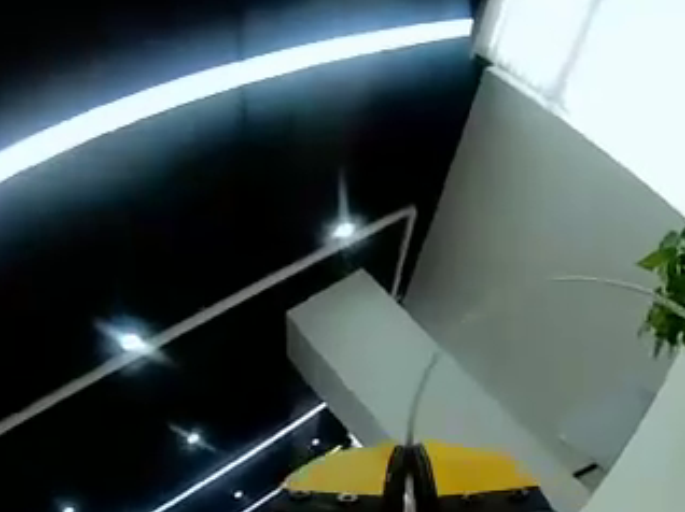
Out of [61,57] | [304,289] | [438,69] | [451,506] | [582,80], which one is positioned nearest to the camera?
[451,506]

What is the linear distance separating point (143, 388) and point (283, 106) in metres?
2.286

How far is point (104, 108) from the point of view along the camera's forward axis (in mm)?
1340

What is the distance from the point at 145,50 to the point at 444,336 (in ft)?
11.199

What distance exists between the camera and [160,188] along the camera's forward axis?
220.2 centimetres

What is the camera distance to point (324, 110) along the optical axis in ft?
8.052

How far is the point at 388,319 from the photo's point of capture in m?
3.200

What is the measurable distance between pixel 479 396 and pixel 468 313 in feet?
3.075

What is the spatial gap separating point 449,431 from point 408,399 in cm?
34.2

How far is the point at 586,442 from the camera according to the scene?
4.221 ft

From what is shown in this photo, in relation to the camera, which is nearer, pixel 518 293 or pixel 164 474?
pixel 518 293

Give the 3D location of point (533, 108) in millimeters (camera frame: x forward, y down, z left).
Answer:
(2425, -870, -1111)

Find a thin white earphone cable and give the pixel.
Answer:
(414,407)

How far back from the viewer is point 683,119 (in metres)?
1.778

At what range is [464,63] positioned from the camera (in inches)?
108.10

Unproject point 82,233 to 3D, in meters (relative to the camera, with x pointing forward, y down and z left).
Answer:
(2.078, -0.099, 1.342)

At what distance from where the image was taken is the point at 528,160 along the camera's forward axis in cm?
261.2

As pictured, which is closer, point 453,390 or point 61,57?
point 61,57
